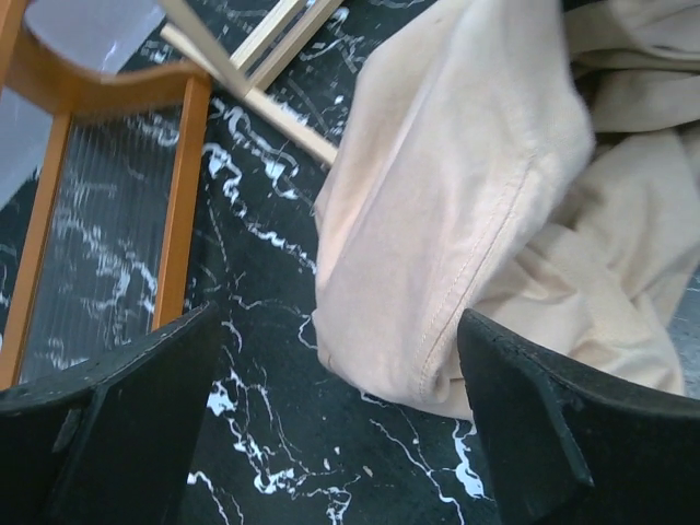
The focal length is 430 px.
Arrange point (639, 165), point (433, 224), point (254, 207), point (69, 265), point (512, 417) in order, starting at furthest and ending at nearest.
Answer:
point (69, 265) > point (254, 207) > point (639, 165) > point (433, 224) > point (512, 417)

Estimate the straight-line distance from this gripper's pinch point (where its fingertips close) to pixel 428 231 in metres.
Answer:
0.06

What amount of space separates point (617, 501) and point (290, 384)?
0.26 metres

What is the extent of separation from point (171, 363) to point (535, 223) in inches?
5.84

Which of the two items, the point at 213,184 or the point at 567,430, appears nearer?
the point at 567,430

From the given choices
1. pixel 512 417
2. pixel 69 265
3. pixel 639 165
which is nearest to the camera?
pixel 512 417

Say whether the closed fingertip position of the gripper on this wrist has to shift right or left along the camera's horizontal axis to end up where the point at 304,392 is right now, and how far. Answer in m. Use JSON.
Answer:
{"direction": "left", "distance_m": 0.025}

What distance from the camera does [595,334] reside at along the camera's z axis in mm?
220

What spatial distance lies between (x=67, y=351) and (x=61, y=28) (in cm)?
32.5

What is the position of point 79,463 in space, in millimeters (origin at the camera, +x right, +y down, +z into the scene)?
(-44, 33, 71)

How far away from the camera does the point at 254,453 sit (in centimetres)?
30.5

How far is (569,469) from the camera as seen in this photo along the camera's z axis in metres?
0.07

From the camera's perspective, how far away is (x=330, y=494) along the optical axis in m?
0.28

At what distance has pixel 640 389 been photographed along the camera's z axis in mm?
81

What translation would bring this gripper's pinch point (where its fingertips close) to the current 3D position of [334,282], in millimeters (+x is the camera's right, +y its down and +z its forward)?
(-2, -10, 78)

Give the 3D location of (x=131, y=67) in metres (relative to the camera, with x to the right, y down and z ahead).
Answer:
(-0.231, -0.217, 0.466)

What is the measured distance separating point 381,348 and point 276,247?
17.2cm

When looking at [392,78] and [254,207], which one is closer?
[392,78]

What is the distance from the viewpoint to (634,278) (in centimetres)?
22.4

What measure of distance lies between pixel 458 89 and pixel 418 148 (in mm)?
32

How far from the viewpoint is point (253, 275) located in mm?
344

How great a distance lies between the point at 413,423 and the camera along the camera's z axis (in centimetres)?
27.5

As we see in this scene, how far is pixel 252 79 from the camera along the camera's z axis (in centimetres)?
36.9

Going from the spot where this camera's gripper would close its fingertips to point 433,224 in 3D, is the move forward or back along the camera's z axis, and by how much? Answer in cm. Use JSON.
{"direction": "forward", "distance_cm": 3.6}

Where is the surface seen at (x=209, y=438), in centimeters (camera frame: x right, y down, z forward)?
(-9.9, 12.9, 31.9)

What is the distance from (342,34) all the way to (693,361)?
35.4 cm
